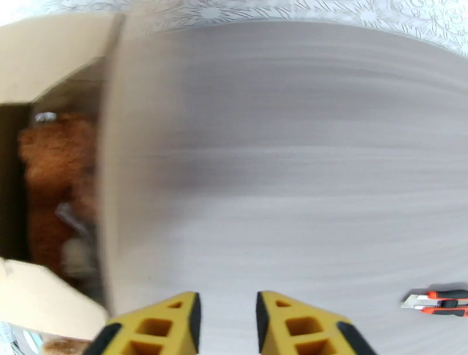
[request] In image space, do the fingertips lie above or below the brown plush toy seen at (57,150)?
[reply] Below.
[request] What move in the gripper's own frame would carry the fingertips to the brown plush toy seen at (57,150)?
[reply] Left: 14.5 cm; up: 3.1 cm; forward: 9.6 cm.
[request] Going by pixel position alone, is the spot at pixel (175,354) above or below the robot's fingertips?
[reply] Below.
